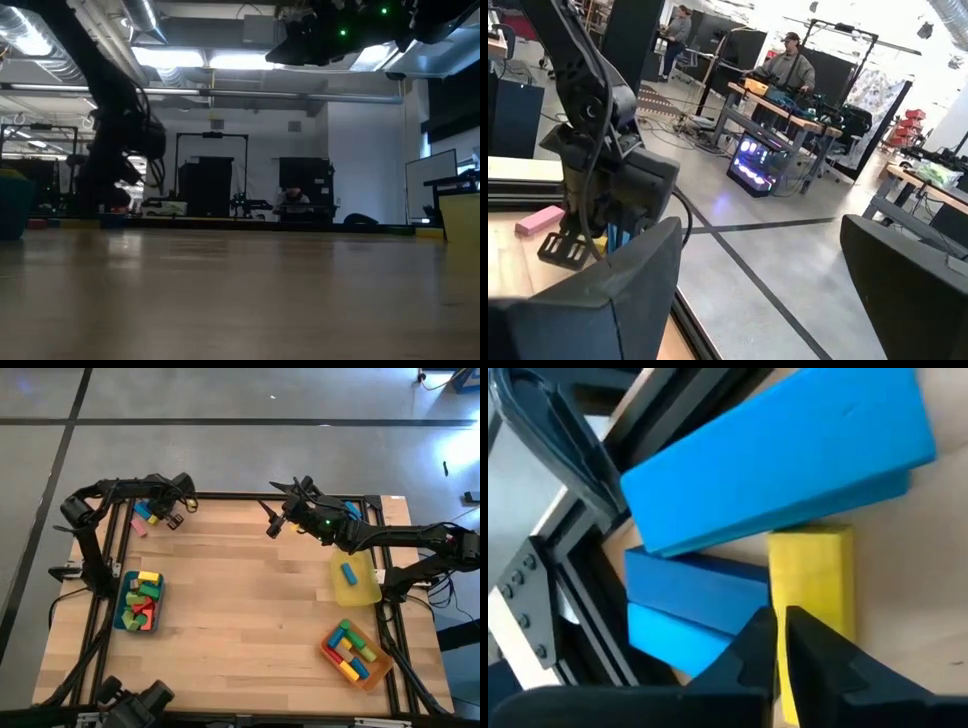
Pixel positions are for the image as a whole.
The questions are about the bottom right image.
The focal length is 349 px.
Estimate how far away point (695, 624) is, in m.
0.141
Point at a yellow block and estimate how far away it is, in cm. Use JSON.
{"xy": [814, 578], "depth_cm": 10.6}
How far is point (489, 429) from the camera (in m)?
1.745
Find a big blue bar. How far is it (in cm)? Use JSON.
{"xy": [780, 460], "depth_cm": 8.5}
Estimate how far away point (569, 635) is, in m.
0.195
